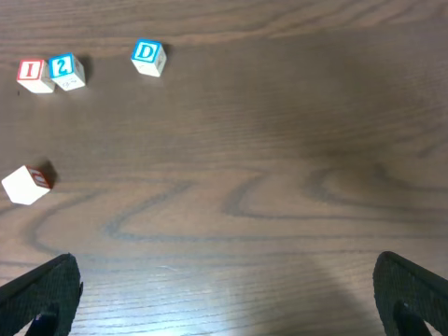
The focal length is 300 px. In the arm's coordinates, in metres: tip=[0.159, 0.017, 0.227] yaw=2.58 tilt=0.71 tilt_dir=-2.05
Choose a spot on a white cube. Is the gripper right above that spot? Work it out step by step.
White cube: at (26, 187)
Going straight down, the gripper lands at: (239, 259)
Gap right in the picture ≈ -0.235 m
Gap up in the picture ≈ 0.077 m
Picture right, in the arm's axes = (cos(yaw), sin(yaw)) = (cos(2.58), sin(2.58)) = (-0.846, 0.533)
Picture up, in the arm's axes = (-sin(yaw), cos(yaw)) = (-0.533, -0.846)
Move = gap right · picture right + gap up · picture up = -0.235 · (-0.846, 0.533) + 0.077 · (-0.533, -0.846) = (0.158, -0.190) m
Goal = tip + move = (0.159, 0.017) + (0.158, -0.190) = (0.317, -0.173) m
Distance to move = √(0.158² + (-0.190)²) = 0.247 m
Lined up (within 0.02 m)? 0.247 ≥ 0.02, so no
